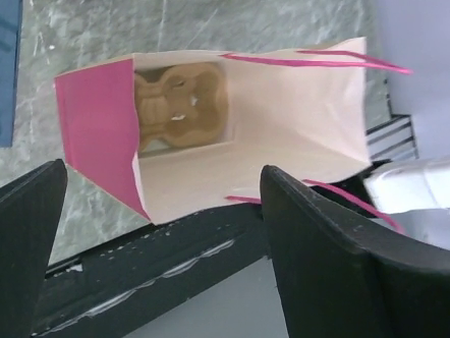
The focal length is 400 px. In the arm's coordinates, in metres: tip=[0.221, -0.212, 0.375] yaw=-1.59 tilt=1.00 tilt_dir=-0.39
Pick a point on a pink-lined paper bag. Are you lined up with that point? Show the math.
Pink-lined paper bag: at (281, 130)
Spot straight below the gripper: (24, 140)
Gap right in the image ≈ 0.243 m
Gap up in the image ≈ 0.016 m
Image right, in the arm's axes = (cos(yaw), sin(yaw)) = (cos(-1.59), sin(-1.59)) = (-0.019, -1.000)
Image up, in the arm's axes = (-sin(yaw), cos(yaw)) = (1.000, -0.019)
Move = gap right × image right + gap up × image up = 0.243 × (-0.019, -1.000) + 0.016 × (1.000, -0.019) = (0.011, -0.243) m
New position = tip + move = (0.221, -0.212) + (0.011, -0.243) = (0.232, -0.455) m
Distance to move = √(0.011² + (-0.243)²) = 0.243 m
Lined up (within 0.02 m)? 0.243 ≥ 0.02, so no
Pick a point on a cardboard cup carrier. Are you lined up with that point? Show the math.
Cardboard cup carrier: at (174, 105)
Spot straight below the gripper: (24, 140)
Gap right in the image ≈ 0.193 m
Gap up in the image ≈ 0.049 m
Image right, in the arm's axes = (cos(yaw), sin(yaw)) = (cos(-1.59), sin(-1.59)) = (-0.019, -1.000)
Image up, in the arm's axes = (-sin(yaw), cos(yaw)) = (1.000, -0.019)
Move = gap right × image right + gap up × image up = 0.193 × (-0.019, -1.000) + 0.049 × (1.000, -0.019) = (0.045, -0.194) m
New position = tip + move = (0.221, -0.212) + (0.045, -0.194) = (0.266, -0.406) m
Distance to move = √(0.045² + (-0.194)²) = 0.199 m
Lined up (within 0.02 m)? 0.199 ≥ 0.02, so no
